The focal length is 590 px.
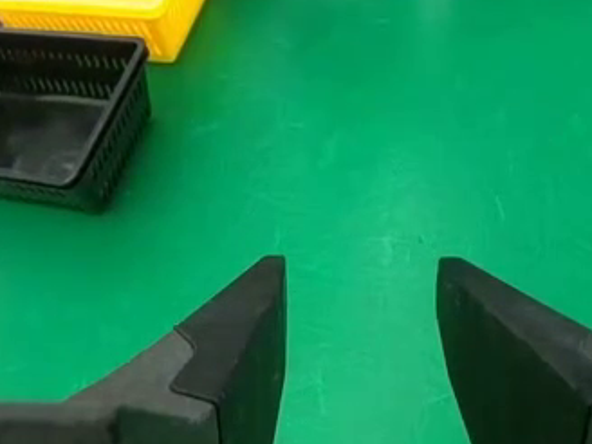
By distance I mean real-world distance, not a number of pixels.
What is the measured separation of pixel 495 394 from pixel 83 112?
39.2 cm

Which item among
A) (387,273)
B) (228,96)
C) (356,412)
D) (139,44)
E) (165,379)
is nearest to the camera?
(165,379)

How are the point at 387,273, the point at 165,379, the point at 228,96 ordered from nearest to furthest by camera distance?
the point at 165,379, the point at 387,273, the point at 228,96

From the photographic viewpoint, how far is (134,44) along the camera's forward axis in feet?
1.186

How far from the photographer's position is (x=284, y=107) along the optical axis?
1.302 feet

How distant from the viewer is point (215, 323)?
7.8 centimetres

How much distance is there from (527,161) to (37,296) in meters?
0.302

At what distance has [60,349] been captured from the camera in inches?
12.89

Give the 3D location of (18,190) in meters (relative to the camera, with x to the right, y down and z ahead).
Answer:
(-0.167, -0.019, 0.355)

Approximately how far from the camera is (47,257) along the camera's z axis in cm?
36.2

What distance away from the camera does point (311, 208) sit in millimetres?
351

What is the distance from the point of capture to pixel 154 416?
0.147ft

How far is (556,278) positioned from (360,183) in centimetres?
12.2

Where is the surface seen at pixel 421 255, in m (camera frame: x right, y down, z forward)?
(0.070, 0.018, 0.325)

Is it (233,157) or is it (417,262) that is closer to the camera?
(417,262)

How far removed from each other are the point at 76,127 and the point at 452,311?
36.9 centimetres

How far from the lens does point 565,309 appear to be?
297 mm

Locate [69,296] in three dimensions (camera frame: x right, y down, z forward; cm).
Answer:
(-13.2, 4.3, 34.5)

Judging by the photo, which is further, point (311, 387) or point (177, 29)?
point (177, 29)

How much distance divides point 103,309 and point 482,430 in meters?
0.286

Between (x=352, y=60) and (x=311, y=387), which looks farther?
(x=352, y=60)

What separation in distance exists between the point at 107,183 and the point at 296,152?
12.0 cm

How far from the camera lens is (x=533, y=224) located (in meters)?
0.324
